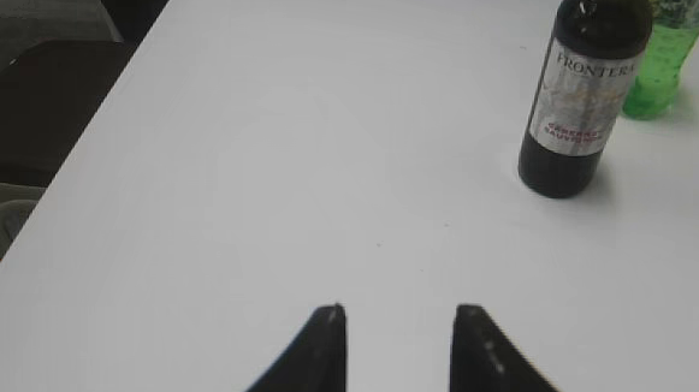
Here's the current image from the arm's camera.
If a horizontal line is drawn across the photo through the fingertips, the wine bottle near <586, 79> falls above it.
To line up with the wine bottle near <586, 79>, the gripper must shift right.
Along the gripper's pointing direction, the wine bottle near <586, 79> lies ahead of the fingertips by 11 in.
